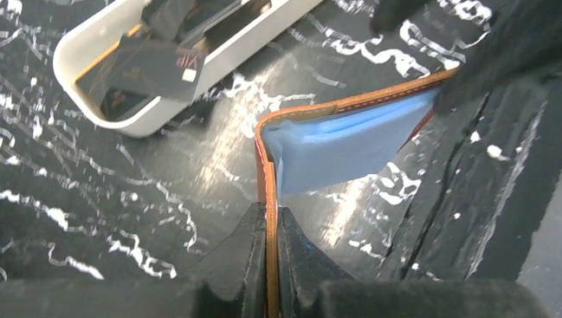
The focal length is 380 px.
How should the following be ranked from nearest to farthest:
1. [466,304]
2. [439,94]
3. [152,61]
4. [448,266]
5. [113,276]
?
[466,304] < [439,94] < [152,61] < [113,276] < [448,266]

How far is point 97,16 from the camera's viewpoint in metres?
0.352

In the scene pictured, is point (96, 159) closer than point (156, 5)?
No

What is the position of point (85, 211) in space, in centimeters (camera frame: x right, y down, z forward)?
(-21.6, 5.8, 40.7)

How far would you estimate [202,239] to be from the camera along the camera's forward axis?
0.413 metres

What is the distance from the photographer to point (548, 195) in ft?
1.470

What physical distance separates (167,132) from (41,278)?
20.9cm

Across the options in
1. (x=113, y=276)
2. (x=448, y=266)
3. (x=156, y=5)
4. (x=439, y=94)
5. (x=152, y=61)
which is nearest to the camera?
(x=439, y=94)

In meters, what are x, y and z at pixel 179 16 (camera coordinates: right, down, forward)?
(-0.102, -0.143, 0.377)

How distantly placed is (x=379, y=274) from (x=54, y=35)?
0.462 m

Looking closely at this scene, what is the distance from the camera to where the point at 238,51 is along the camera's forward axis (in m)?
0.395

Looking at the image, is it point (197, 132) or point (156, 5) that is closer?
point (156, 5)

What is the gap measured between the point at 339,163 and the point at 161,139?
313 millimetres

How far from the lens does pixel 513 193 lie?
0.446 m

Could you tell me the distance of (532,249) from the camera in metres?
0.439

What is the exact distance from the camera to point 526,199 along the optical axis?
446mm

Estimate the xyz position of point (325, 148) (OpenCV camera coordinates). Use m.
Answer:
(0.016, -0.004, 0.139)

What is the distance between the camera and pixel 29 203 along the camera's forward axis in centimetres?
40.3

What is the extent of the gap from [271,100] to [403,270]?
0.250 meters

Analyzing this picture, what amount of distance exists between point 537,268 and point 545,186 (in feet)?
0.319

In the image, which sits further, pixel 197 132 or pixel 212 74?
pixel 197 132

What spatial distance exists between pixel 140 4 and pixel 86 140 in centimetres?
16.0

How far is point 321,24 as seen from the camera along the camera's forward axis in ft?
1.475
